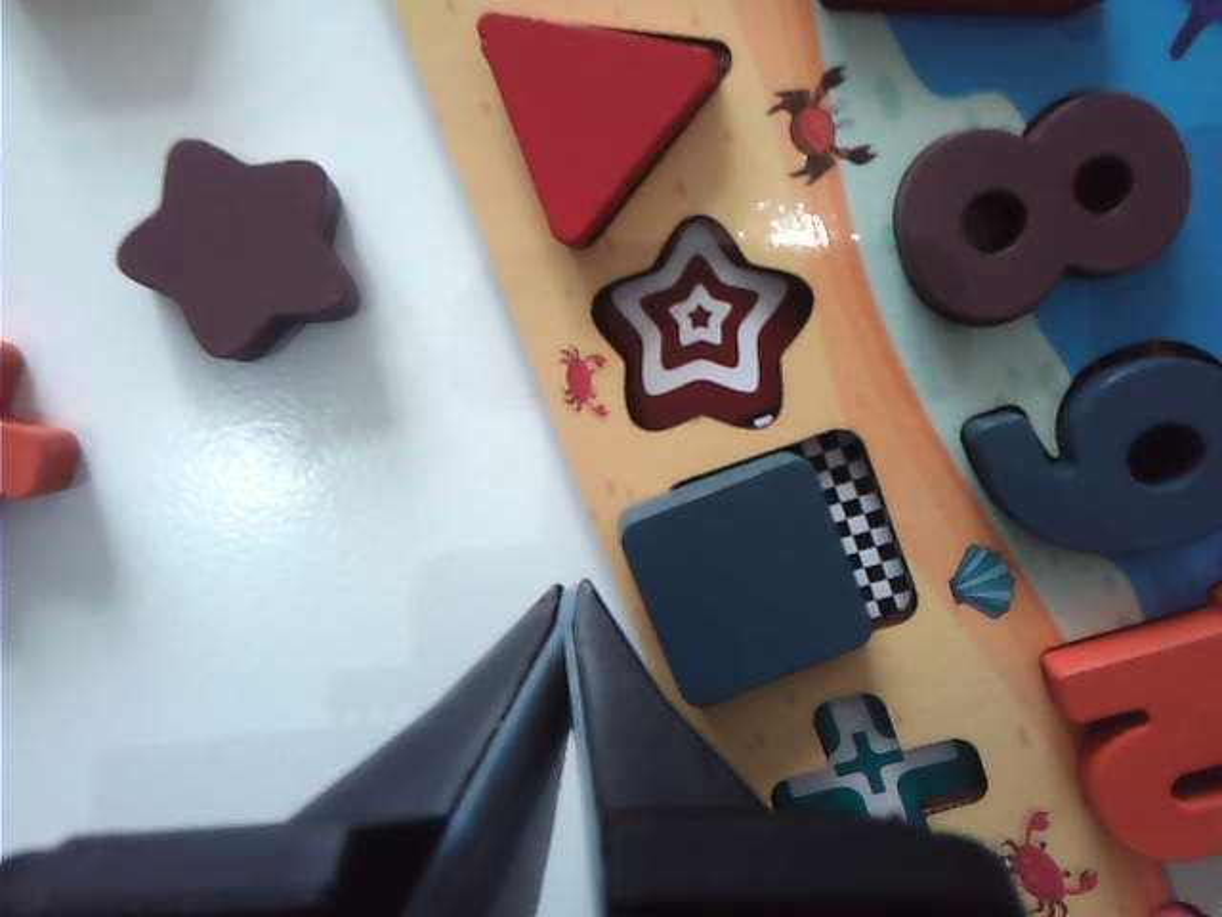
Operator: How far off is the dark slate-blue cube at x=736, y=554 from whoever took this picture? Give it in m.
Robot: About 0.137 m from the camera.
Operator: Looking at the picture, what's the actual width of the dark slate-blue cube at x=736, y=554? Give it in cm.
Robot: Looks like 3.2 cm.
